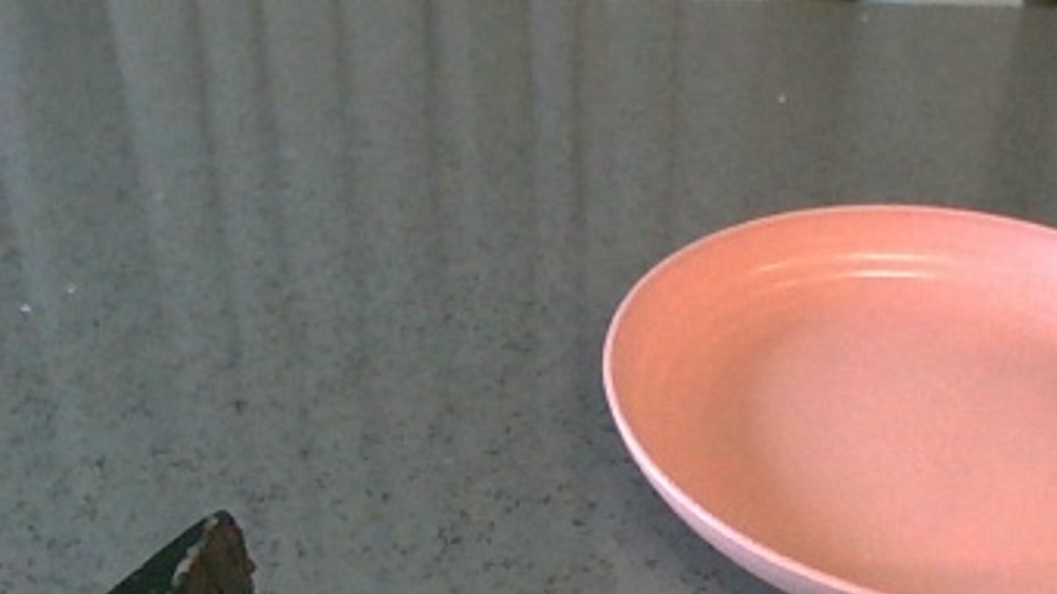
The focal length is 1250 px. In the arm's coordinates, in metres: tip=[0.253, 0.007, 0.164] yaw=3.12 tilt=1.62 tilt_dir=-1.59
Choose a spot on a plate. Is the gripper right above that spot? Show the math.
Plate: at (965, 418)
Spot straight below the gripper: below the picture
Gap right in the picture ≈ 0.092 m
Gap up in the picture ≈ 0.222 m
Picture right, in the arm's axes = (cos(yaw), sin(yaw)) = (cos(3.12), sin(3.12)) = (-1.000, 0.022)
Picture up, in the arm's axes = (-sin(yaw), cos(yaw)) = (-0.022, -1.000)
Move = gap right × picture right + gap up × picture up = 0.092 × (-1.000, 0.022) + 0.222 × (-0.022, -1.000) = (-0.097, -0.220) m
New position = tip + move = (0.253, 0.007) + (-0.097, -0.220) = (0.156, -0.213) m
Distance to move = √((-0.097)² + (-0.220)²) = 0.240 m
Lined up (within 0.02 m)? 0.240 ≥ 0.02, so no
